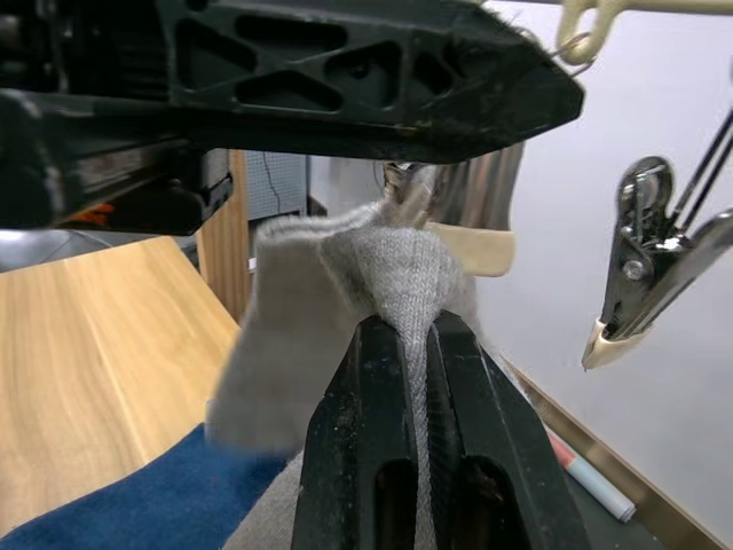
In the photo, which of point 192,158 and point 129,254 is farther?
point 129,254

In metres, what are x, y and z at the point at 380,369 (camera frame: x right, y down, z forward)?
(0.002, 0.015, 0.070)

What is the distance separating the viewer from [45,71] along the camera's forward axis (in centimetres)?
6.7

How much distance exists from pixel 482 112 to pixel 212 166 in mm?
52

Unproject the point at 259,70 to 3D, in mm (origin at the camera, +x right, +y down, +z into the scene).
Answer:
(-16, -30, 64)

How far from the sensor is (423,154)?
0.077 meters

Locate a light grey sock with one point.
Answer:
[333,304]

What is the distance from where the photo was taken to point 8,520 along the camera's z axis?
226 mm

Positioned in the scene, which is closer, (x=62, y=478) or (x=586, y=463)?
(x=62, y=478)

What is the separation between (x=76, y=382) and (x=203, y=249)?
0.143 m

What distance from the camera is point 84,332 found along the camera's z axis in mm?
339

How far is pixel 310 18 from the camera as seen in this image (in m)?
0.063

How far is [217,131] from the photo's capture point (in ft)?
0.232

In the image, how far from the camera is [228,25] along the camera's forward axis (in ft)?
0.204

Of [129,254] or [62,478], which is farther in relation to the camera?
[129,254]

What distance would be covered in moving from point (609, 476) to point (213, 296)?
0.938 meters

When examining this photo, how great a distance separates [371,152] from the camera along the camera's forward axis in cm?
7.6
